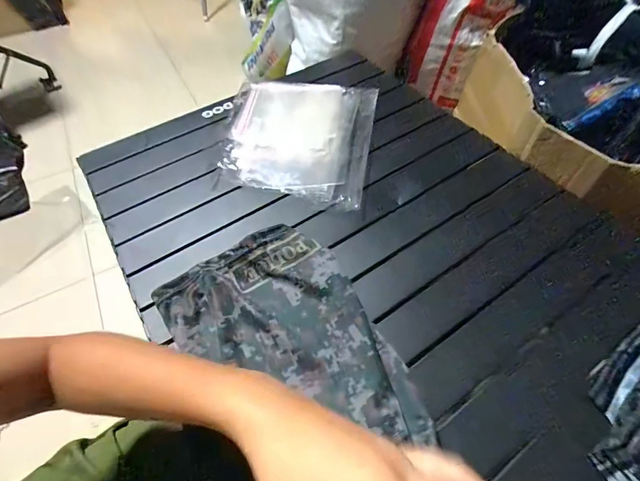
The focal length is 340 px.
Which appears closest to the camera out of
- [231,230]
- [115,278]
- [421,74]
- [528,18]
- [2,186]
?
[231,230]

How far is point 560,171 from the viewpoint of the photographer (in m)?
0.522

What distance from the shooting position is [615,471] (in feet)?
1.003

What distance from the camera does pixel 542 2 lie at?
0.670 metres

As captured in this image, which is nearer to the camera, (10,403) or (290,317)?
(10,403)

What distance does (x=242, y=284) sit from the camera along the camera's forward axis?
0.436 metres

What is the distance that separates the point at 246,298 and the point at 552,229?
423 mm

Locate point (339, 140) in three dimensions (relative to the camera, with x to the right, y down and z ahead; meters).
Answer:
(0.033, -0.169, 0.580)

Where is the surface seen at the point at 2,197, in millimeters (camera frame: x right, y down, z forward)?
(-1035, -141, 1115)

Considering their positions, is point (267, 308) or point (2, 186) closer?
point (267, 308)

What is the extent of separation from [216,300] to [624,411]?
1.419 feet

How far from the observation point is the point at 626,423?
31.5 centimetres

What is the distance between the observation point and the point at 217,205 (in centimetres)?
51.7

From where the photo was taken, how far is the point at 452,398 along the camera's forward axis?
358 millimetres

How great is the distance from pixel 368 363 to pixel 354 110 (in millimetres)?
443

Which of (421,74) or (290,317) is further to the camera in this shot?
(421,74)

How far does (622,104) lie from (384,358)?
1.752ft

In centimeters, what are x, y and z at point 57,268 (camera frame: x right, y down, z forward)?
(-78.4, 8.4, 102.3)

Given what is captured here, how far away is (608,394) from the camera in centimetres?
34.4

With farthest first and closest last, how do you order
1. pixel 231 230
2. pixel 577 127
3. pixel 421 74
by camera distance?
pixel 421 74 → pixel 577 127 → pixel 231 230

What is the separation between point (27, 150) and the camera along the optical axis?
1278mm

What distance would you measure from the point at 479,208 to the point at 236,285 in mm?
363

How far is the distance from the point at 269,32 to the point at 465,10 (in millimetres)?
657
